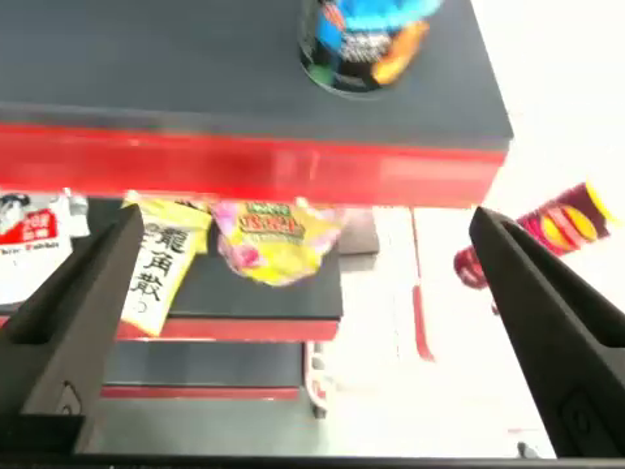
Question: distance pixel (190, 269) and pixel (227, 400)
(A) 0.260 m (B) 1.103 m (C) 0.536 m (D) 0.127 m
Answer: (C) 0.536 m

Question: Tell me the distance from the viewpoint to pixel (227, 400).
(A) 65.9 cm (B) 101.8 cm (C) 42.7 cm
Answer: (B) 101.8 cm

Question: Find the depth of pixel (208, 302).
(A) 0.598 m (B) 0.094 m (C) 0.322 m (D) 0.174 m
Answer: (A) 0.598 m

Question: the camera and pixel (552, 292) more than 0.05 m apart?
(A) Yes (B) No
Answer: (A) Yes

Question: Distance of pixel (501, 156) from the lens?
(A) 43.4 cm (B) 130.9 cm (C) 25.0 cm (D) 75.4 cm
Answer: (C) 25.0 cm

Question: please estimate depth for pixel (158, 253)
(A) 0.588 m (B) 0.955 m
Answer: (A) 0.588 m

